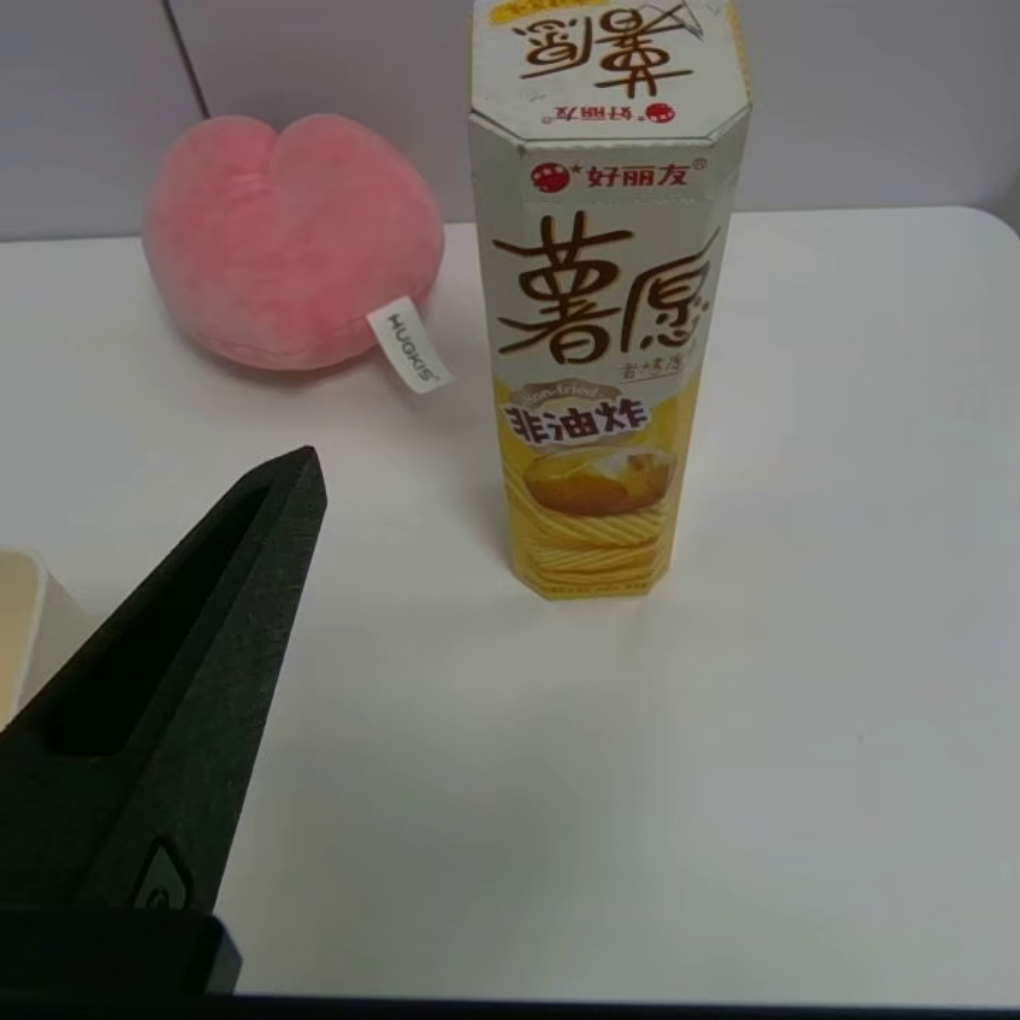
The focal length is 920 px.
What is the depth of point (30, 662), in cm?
21.5
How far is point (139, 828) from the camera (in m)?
0.071
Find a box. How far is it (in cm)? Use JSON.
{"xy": [608, 122], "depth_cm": 18.5}
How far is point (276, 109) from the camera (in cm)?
41.9
